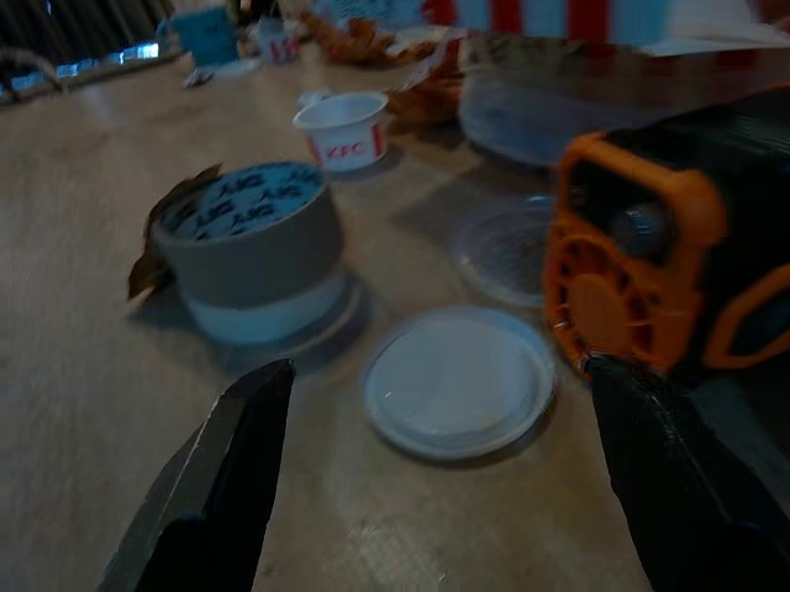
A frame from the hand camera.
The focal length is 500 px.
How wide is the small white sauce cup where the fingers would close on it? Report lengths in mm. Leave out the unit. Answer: 62
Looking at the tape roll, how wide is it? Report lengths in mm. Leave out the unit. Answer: 73
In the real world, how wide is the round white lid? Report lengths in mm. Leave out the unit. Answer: 70
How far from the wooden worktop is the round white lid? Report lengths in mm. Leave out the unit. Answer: 360
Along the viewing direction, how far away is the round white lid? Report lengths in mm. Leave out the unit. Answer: 175
